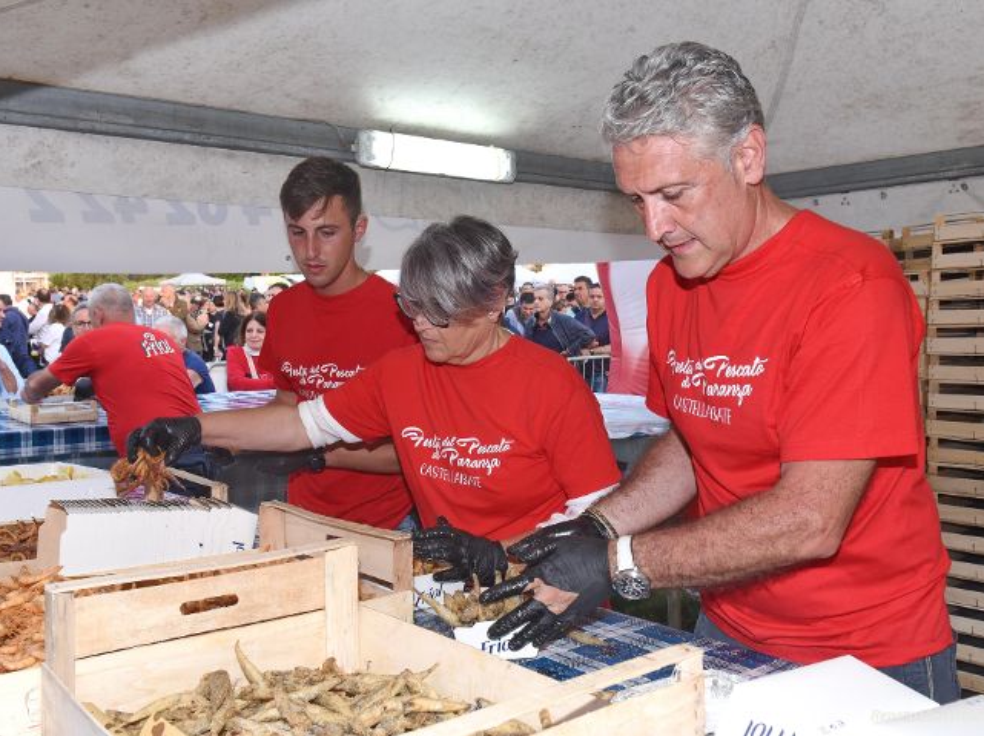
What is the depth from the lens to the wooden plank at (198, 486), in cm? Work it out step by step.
Edges: (169, 472), (229, 492)
Actual size parallel to the image plane ≈ 19.4 cm
Size in the image = √((229 - 169)² + (492 - 472)²) = 63 px
Focal length ≈ 980 px
Distance from the camera = focal length · actual size / size in the image = 980 · 19.4 / 63 = 301.8 cm
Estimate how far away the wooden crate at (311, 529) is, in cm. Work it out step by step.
Edges: (259, 518), (414, 568)
Actual size parallel to the image plane ≈ 39.2 cm
Size in the image = √((414 - 259)² + (568 - 518)²) = 163 px
Distance from the camera = focal length · actual size / size in the image = 980 · 39.2 / 163 = 235.7 cm
